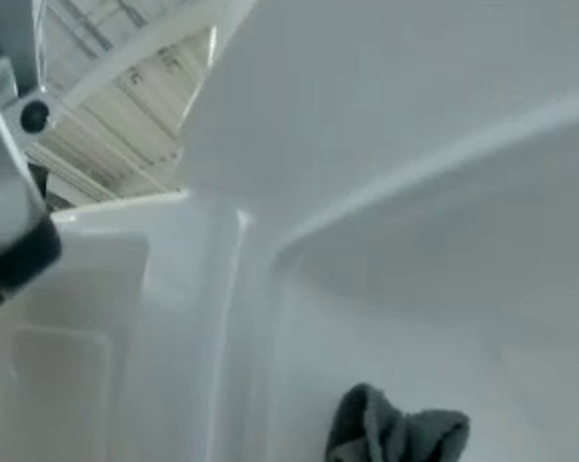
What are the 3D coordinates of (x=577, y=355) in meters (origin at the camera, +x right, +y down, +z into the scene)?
(0.172, 0.065, 0.117)

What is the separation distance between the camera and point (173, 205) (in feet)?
0.49

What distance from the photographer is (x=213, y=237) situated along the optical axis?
0.14 metres

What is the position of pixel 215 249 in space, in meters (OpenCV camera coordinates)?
(-0.033, 0.007, 0.141)

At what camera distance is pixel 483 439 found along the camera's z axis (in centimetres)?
13.8

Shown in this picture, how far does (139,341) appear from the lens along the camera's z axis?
12.2 centimetres

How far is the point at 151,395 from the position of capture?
4.31 inches

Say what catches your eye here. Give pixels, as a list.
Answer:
- grey cloth (393, 433)

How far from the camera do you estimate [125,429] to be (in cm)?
10.8

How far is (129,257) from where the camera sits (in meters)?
0.15

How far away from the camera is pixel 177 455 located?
0.10 m
